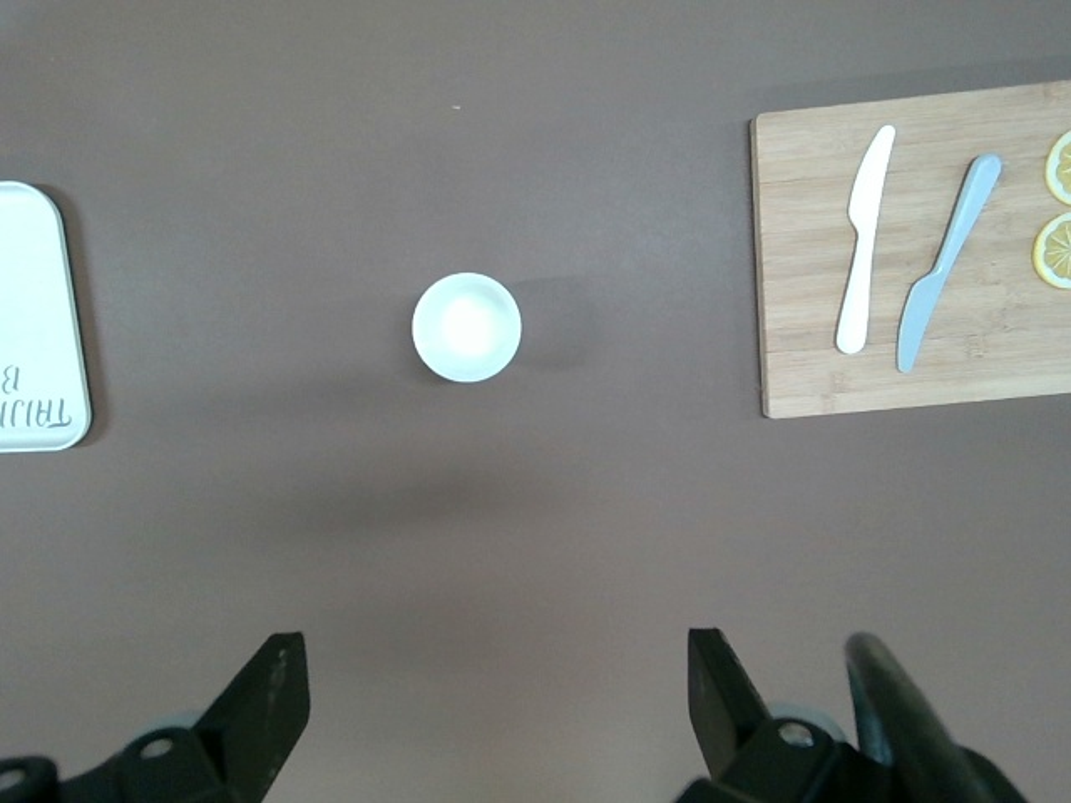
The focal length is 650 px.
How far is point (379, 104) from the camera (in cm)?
50.5
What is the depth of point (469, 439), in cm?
54.7
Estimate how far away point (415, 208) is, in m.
0.518
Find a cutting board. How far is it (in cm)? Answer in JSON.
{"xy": [998, 335], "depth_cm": 51.4}
